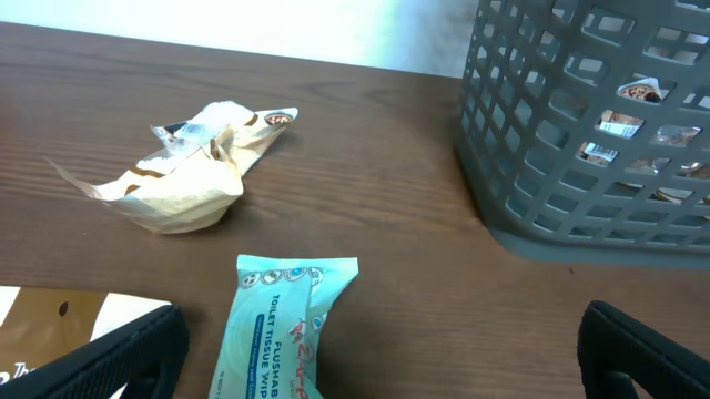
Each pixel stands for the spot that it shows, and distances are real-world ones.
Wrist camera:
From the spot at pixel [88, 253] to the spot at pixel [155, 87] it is 10.4 in.
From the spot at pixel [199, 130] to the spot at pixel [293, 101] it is 6.8 in.
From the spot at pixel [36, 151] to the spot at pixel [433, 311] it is 15.1 in.
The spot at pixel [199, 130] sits 12.4 in from the camera.
